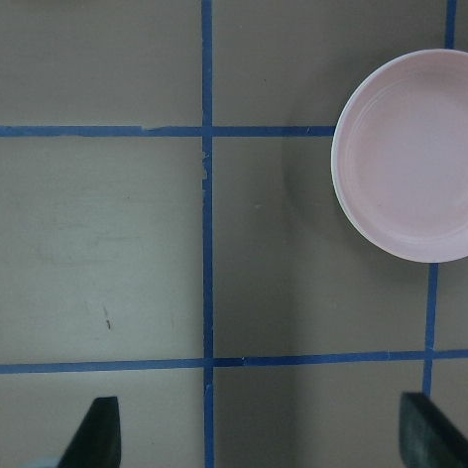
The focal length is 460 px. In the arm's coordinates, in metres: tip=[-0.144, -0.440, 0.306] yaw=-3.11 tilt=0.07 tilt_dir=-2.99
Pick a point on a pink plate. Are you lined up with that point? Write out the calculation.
Pink plate: at (432, 164)
Going straight down, the gripper lands at: (213, 263)
Error right in the picture ≈ 0.227 m
Error up in the picture ≈ 0.097 m
Picture right, in the arm's axes = (cos(yaw), sin(yaw)) = (cos(-3.11), sin(-3.11)) = (-1.000, -0.032)
Picture up, in the arm's axes = (-sin(yaw), cos(yaw)) = (0.032, -1.000)
Move = error right × picture right + error up × picture up = 0.227 × (-1.000, -0.032) + 0.097 × (0.032, -1.000) = (-0.224, -0.104) m
New position = tip + move = (-0.144, -0.440) + (-0.224, -0.104) = (-0.368, -0.544) m
Distance to move = √((-0.224)² + (-0.104)²) = 0.247 m
Lined up (within 0.02 m)? 0.247 ≥ 0.02, so no
